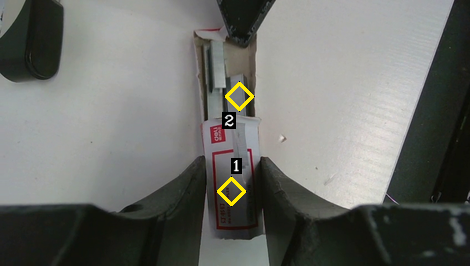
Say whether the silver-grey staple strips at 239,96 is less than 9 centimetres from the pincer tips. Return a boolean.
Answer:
True
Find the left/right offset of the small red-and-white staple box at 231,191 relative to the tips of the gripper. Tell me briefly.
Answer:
Should be 0.1 centimetres left.
